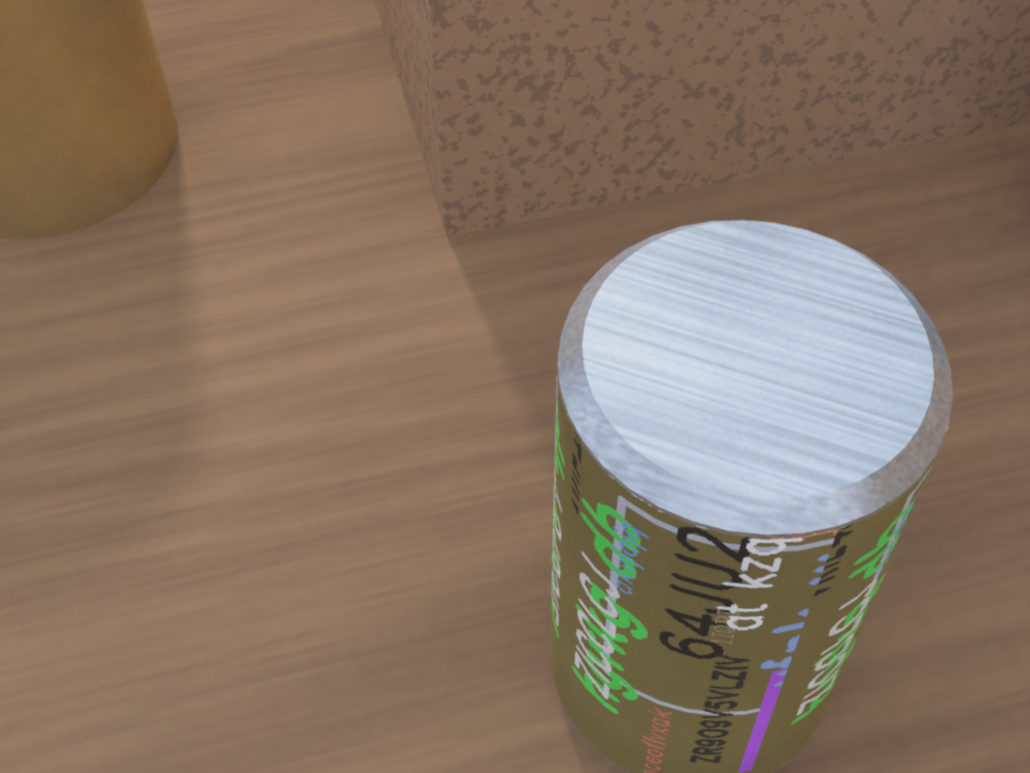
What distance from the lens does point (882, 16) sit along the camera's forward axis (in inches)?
14.96

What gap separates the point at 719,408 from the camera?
22.0 cm

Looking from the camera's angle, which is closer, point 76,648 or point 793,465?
point 793,465

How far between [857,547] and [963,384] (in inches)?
6.60

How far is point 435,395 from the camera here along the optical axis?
1.221ft

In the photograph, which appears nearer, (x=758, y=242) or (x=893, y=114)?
(x=758, y=242)

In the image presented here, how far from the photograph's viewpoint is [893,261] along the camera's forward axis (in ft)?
1.309

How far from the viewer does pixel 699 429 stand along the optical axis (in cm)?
21.7

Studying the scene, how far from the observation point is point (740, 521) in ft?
0.691

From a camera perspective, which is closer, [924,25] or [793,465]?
[793,465]

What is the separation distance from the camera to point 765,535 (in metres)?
0.211

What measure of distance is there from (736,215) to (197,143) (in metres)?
0.170

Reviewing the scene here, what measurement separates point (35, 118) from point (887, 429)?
0.850ft

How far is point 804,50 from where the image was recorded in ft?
1.255

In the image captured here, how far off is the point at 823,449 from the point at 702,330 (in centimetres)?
3.0

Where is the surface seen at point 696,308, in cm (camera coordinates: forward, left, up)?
(23.2, -3.1, 1.3)

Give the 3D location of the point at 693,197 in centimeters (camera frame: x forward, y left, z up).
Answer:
(41.5, -5.4, 5.7)
